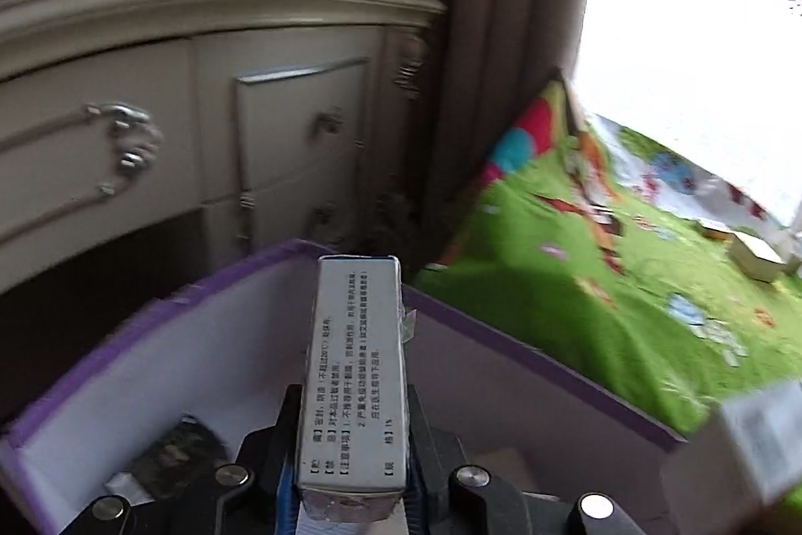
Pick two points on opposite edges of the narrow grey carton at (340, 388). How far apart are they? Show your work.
Actual size: about 2.5 cm
Edge pixels: (304, 388), (406, 390)
Size in the image = sqrt((406 - 304)^2 + (390 - 388)^2) = 102 px
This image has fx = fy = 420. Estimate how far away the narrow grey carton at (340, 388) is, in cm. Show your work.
Distance = focal length * actual size / size in the image = 420 * 2.5 / 102 = 10.3 cm
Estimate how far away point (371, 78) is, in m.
0.468
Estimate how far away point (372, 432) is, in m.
0.089
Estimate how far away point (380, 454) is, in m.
0.085
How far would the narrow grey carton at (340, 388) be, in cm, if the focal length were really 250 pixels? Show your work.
Distance = focal length * actual size / size in the image = 250 * 2.5 / 102 = 6.1 cm
